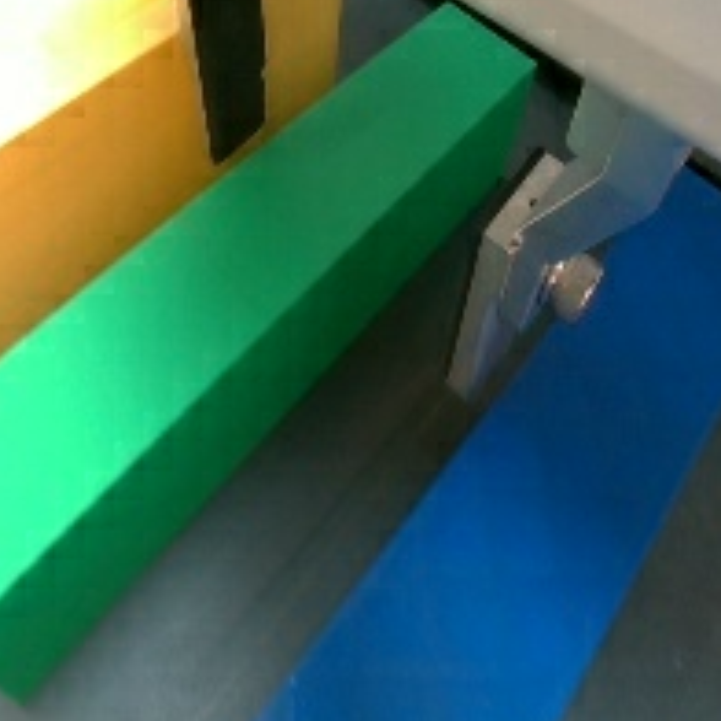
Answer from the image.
> What is the direct line distance between the surface at (x=160, y=196) and the surface at (x=97, y=652), in centimetres? Answer in JSON.
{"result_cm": 10.0}
> the depth at the surface at (x=406, y=568), in centimetres? Answer in JSON.
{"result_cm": 11.1}
> Distance from the surface at (x=450, y=402) to the surface at (x=483, y=399), in centimetres? Answer in JSON.
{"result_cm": 1.0}
> How far apart, point to point, are the surface at (x=406, y=568) and the surface at (x=123, y=682), in centimetres? Answer in JSON.
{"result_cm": 7.1}
> Tell me the distance from the viewpoint to the surface at (x=123, y=682). Measure in centimetres. Answer in JSON.
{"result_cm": 12.8}
> Work out how much farther the surface at (x=483, y=399) lies from the camera than the surface at (x=97, y=652) does. Measure in centimetres. Answer in JSON.
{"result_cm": 4.5}
